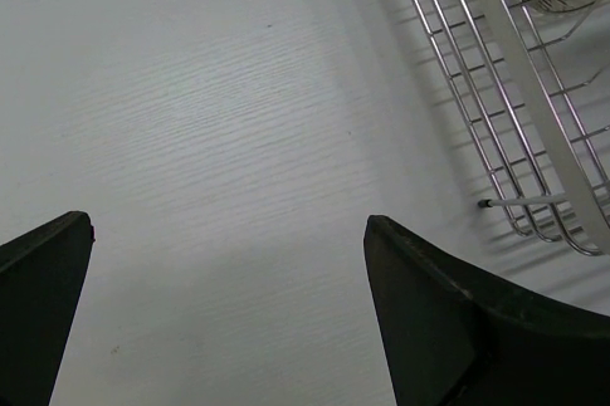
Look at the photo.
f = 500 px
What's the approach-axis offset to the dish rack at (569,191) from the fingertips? 4.3 cm.
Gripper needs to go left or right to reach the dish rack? Right.
